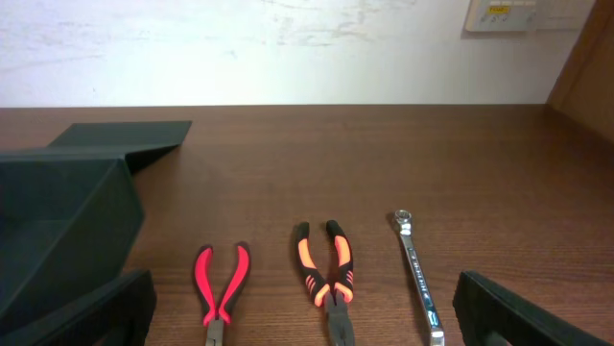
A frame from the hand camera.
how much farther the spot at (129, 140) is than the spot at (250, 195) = 10.3cm
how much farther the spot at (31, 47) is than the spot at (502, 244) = 19.7cm
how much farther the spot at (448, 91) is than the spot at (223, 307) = 36.0cm
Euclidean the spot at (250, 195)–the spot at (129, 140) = 24.7cm
